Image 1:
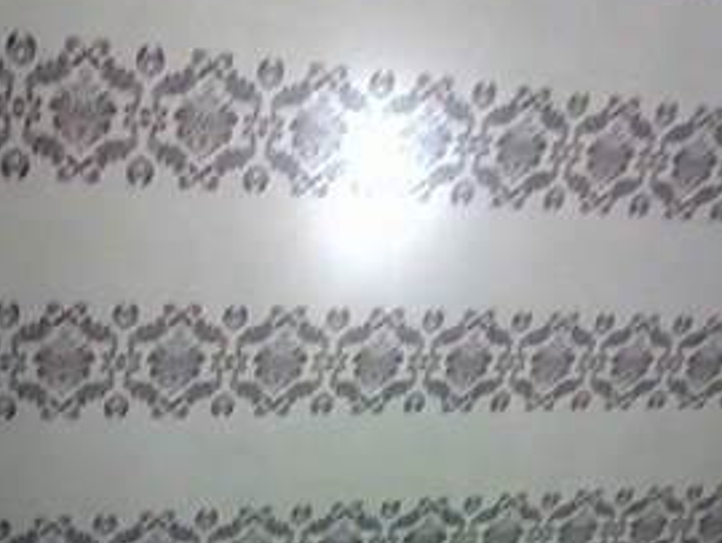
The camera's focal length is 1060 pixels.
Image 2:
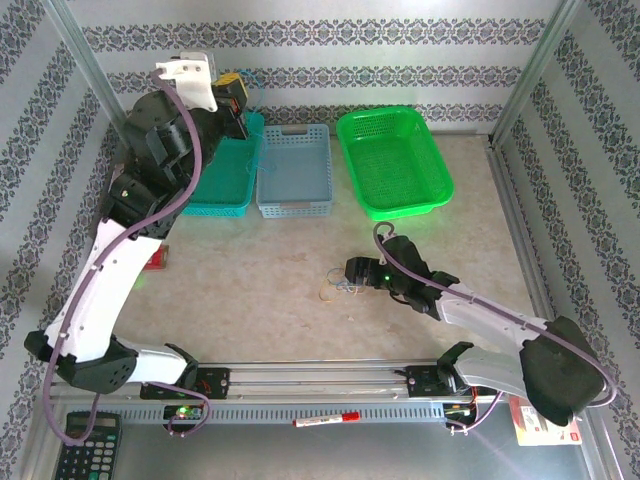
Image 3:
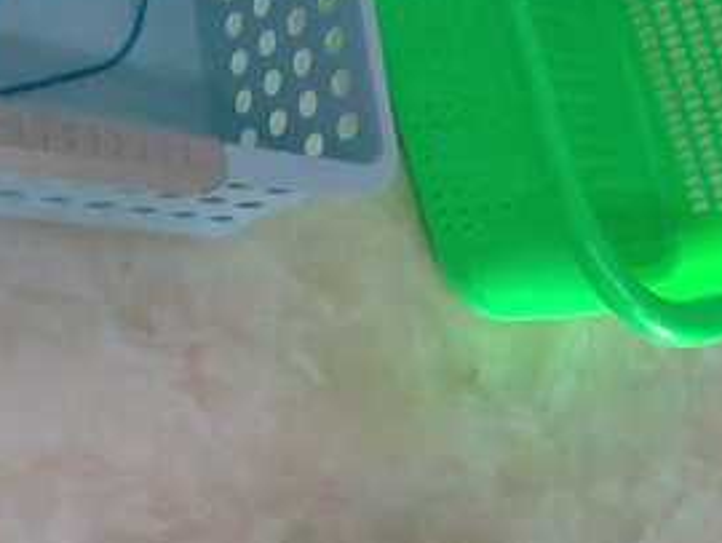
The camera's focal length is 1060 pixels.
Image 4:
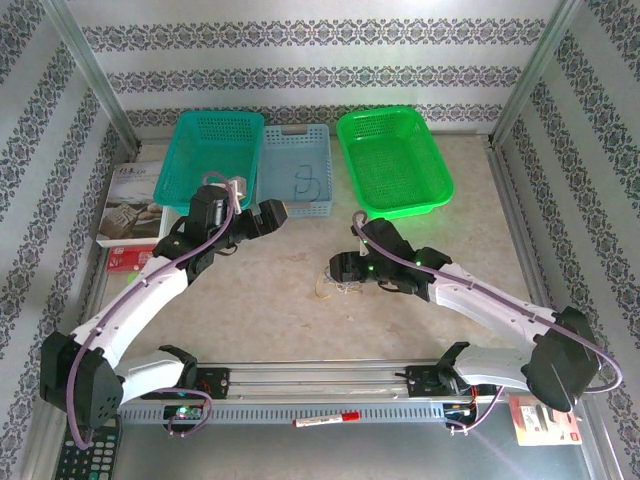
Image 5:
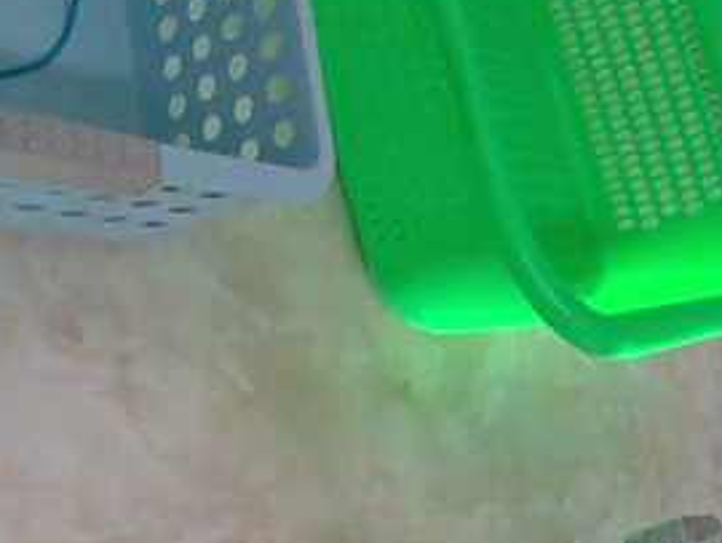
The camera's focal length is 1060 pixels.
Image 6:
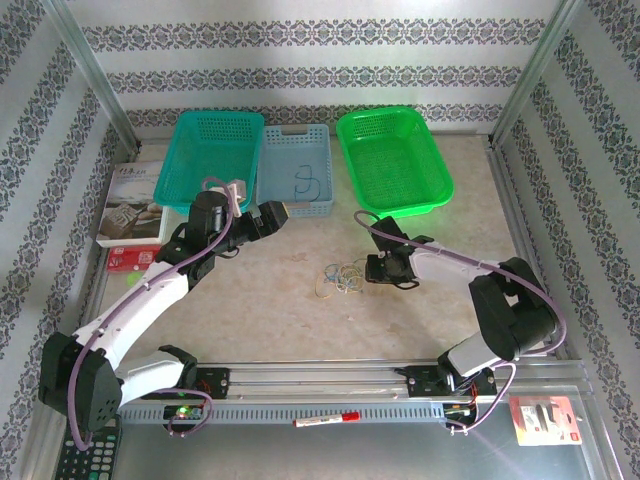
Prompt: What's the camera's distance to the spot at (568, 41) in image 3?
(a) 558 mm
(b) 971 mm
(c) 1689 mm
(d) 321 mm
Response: a

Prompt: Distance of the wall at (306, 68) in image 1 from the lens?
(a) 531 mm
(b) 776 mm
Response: a

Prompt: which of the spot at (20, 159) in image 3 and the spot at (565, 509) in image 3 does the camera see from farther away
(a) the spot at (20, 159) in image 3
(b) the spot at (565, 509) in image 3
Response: b

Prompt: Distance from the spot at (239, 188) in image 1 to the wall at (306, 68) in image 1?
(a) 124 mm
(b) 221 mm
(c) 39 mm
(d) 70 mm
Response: d

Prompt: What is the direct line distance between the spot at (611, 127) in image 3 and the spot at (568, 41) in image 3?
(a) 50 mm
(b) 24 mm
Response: a

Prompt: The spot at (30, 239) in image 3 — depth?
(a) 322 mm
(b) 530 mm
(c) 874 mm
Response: a

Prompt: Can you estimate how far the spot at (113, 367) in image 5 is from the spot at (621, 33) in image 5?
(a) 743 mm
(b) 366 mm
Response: b

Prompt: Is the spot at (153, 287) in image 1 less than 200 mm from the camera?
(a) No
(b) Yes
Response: a

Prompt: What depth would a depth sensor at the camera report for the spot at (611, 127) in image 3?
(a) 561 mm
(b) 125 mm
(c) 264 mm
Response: a

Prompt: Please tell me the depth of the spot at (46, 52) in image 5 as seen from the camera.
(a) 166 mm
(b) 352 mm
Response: b

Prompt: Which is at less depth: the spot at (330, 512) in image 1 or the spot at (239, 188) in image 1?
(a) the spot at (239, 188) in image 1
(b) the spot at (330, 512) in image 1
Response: a

